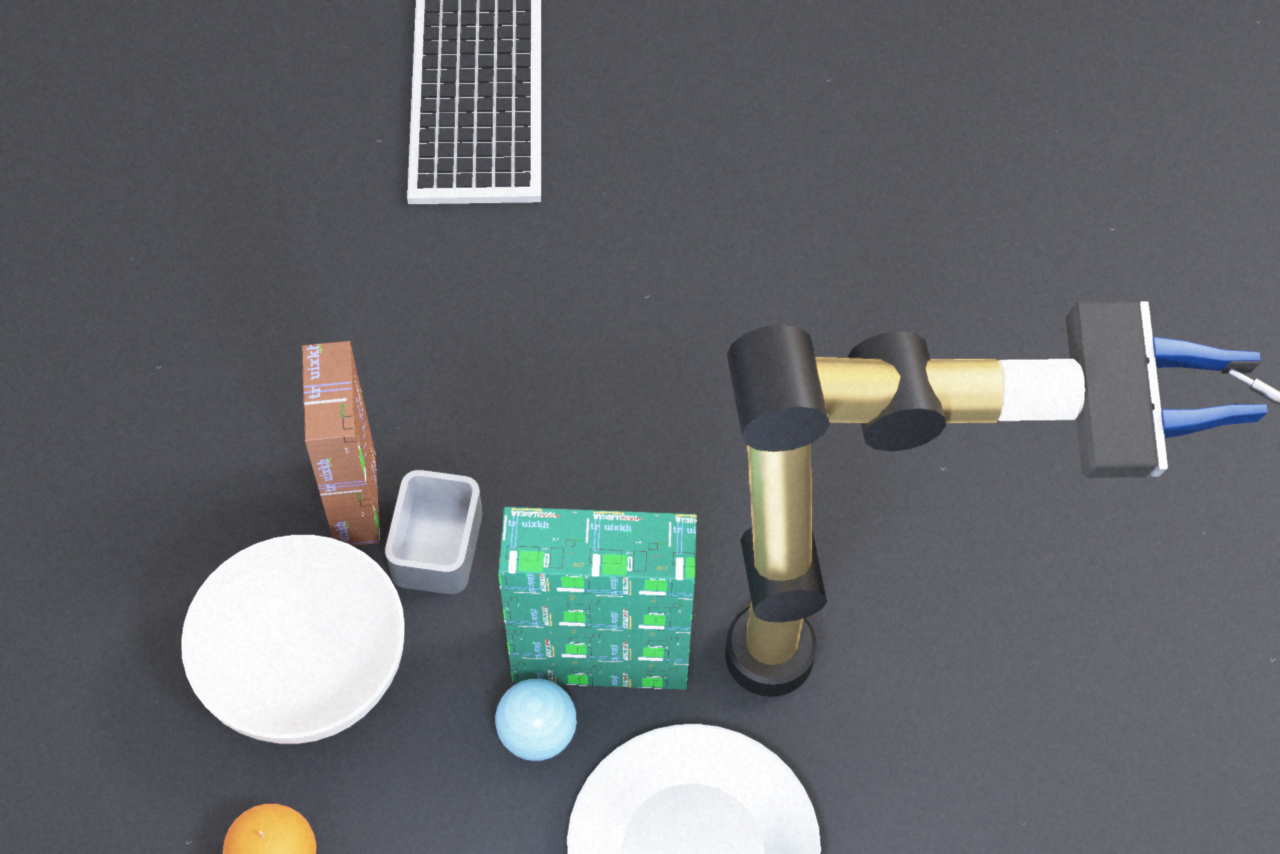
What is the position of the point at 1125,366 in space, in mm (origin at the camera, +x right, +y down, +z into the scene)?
(337, -42, 1339)

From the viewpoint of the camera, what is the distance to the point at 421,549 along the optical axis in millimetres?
1700

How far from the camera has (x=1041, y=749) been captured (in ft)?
5.294

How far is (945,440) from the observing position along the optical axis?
1.763 m

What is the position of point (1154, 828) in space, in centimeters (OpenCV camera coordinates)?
(42.2, 32.9, 158.0)

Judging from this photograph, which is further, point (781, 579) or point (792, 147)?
point (792, 147)

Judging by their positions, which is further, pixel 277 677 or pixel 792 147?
pixel 792 147

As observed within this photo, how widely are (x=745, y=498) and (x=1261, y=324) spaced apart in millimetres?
531

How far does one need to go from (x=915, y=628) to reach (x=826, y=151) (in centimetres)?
52.4

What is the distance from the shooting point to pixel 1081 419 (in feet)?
4.386

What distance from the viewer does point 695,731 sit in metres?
1.595

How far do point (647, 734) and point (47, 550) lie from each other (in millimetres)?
559

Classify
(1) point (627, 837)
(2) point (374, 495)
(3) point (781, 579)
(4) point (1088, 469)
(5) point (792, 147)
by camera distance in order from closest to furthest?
(4) point (1088, 469) → (3) point (781, 579) → (1) point (627, 837) → (2) point (374, 495) → (5) point (792, 147)

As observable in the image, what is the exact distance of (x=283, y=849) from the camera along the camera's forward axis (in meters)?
1.501

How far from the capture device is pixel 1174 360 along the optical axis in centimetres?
135.3

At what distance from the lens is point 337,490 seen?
1615mm

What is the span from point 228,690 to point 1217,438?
0.912 meters
